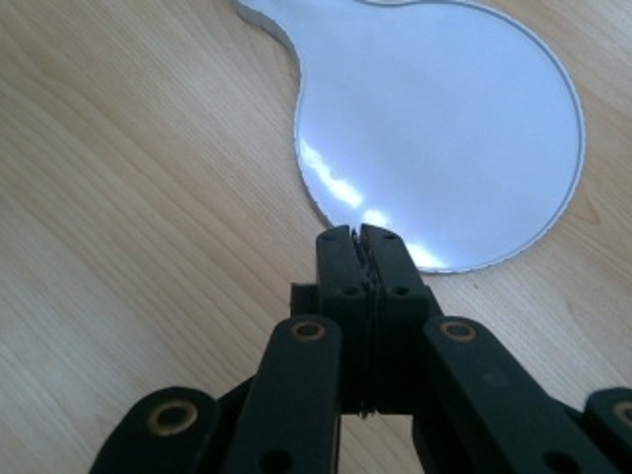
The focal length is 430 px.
Question: Need to know the nearer one: the surface at 413,332 or the disc at pixel 439,119.
A) the disc at pixel 439,119 B) the surface at 413,332
Answer: B

Question: Need to know the nearer one: the surface at 563,137 or the surface at 336,348.
A) the surface at 336,348 B) the surface at 563,137
Answer: A

Question: Depth of the surface at 627,378 from the viewer?
A) 13.0 cm B) 24.0 cm
Answer: B

Question: Let me know the depth of the surface at 380,62.
A) 136.8 cm B) 45.2 cm C) 26.0 cm D) 78.6 cm
Answer: C

Question: the surface at 409,186 further than 10 cm from cam
A) No B) Yes
Answer: B

